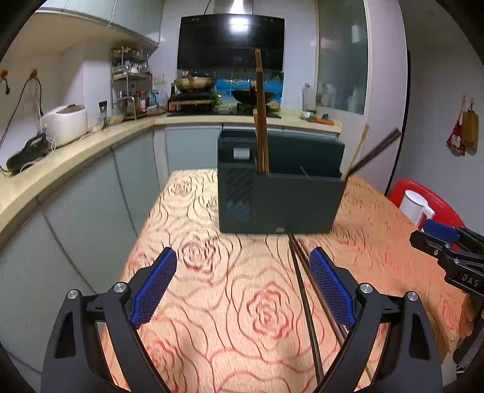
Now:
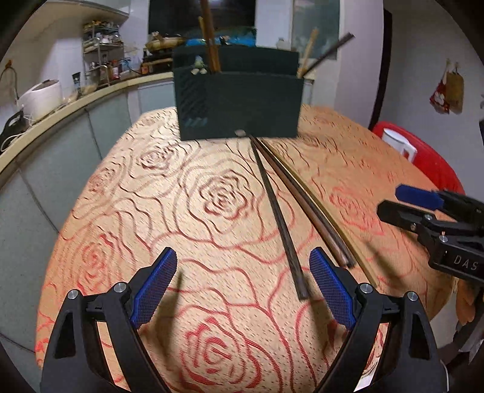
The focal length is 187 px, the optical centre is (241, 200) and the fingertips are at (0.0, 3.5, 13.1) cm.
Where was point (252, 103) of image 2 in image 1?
[295, 205]
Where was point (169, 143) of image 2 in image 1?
[208, 233]
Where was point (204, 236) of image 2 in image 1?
[255, 353]
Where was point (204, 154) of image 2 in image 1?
[247, 257]
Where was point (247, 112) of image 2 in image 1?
[288, 211]
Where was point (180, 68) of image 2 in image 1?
[228, 165]
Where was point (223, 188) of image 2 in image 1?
[267, 305]
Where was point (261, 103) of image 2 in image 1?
[304, 205]
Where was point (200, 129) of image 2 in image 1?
[242, 225]
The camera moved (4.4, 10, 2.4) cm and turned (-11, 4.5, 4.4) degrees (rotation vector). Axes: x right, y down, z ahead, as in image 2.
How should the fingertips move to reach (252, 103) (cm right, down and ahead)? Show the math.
Same point in image 1: (295, 205)
Lens distortion: too large to triangulate
Estimated depth ≈ 26.5 cm
Right of the camera ≈ 1.7 cm
Down from the camera ≈ -15.3 cm
From the fingertips = (right, down, depth) − fingertips = (1.7, -15.3, 26.5) − (0.0, 3.5, 13.1) = (1.7, -18.8, 13.4) cm
Between the fingers? no
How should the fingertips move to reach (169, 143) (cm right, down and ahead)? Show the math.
Same point in image 1: (208, 233)
Lens distortion: too large to triangulate
Estimated depth ≈ 29.4 cm
Right of the camera ≈ -12.4 cm
Down from the camera ≈ -9.9 cm
From the fingertips = (right, down, depth) − fingertips = (-12.4, -9.9, 29.4) − (0.0, 3.5, 13.1) = (-12.4, -13.4, 16.3) cm
Between the fingers? no
